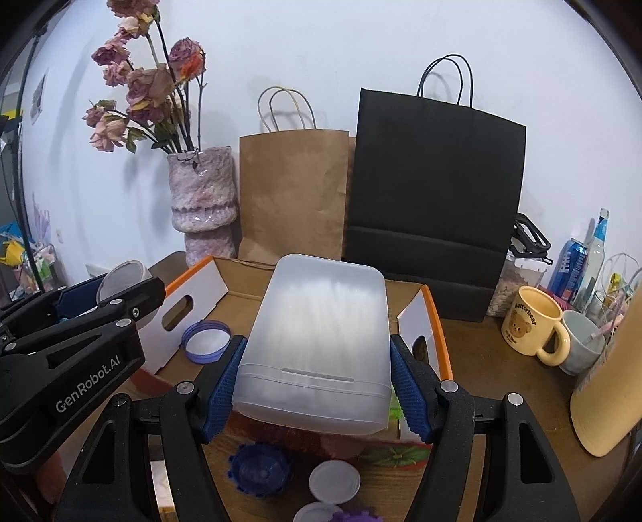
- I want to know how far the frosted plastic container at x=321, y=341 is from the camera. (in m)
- 0.10m
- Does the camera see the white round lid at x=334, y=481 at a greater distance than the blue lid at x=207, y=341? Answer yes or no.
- No
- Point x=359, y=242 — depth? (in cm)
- 34cm
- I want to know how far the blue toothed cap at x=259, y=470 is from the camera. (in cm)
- 15cm
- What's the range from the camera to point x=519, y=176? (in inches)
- 9in
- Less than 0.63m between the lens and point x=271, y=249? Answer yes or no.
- Yes
